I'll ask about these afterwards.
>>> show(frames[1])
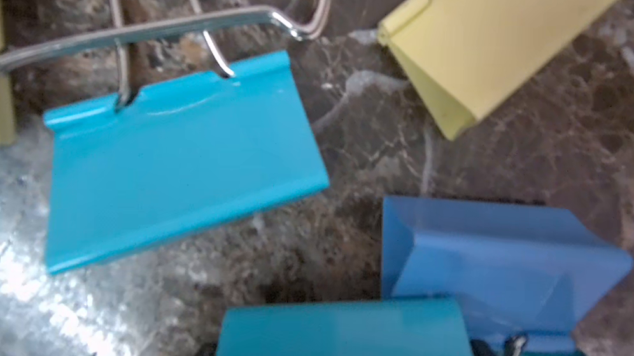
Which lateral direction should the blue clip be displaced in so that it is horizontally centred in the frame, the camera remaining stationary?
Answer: Right
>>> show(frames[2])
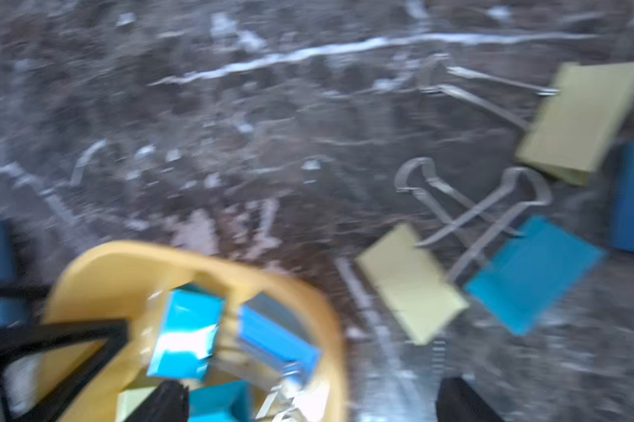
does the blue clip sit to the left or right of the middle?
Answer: Right
